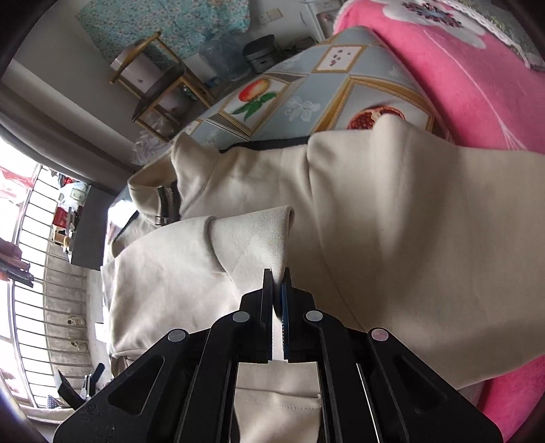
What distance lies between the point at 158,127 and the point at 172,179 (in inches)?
54.34

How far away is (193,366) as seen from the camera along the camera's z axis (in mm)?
64

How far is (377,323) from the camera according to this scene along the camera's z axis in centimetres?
12.1

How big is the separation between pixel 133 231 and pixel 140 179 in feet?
0.301

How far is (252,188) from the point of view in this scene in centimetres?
20.9

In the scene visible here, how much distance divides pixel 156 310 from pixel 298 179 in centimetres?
22.2

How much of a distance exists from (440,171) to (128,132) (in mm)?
1762

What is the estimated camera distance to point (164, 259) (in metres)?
0.214

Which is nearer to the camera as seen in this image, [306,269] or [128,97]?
[306,269]

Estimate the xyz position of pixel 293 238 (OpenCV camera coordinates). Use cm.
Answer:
(1.2, 0.8, 17.1)

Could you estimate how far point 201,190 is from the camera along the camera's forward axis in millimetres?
239

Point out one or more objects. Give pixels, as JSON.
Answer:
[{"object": "pink blanket", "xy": [460, 85]}]

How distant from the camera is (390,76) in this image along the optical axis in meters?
0.174

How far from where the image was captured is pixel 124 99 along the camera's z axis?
1.108 m

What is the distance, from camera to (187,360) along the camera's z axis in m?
0.062

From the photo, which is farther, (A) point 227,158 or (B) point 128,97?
(B) point 128,97

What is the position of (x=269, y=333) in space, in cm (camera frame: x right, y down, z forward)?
(-0.3, 4.1, 7.6)

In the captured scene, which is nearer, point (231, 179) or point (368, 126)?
point (368, 126)
